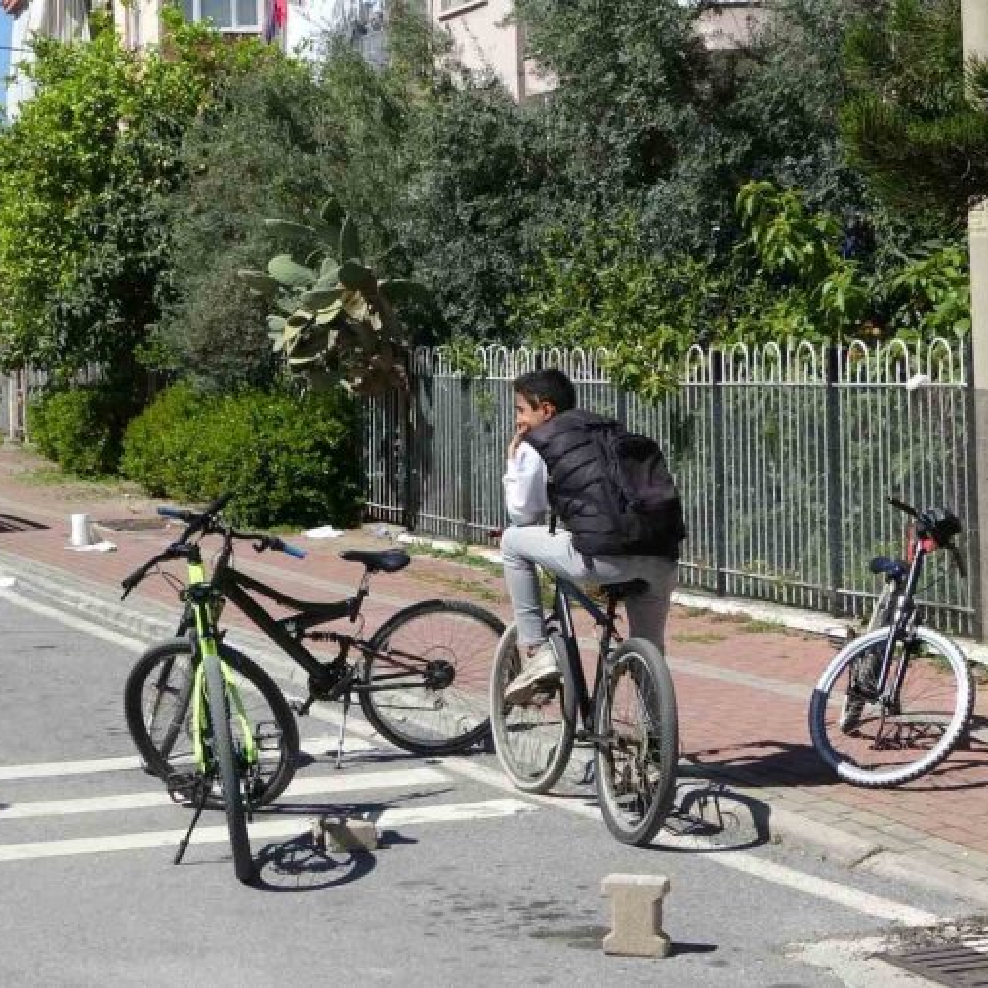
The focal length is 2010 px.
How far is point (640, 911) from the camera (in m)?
6.145
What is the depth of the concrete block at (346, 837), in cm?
747.3
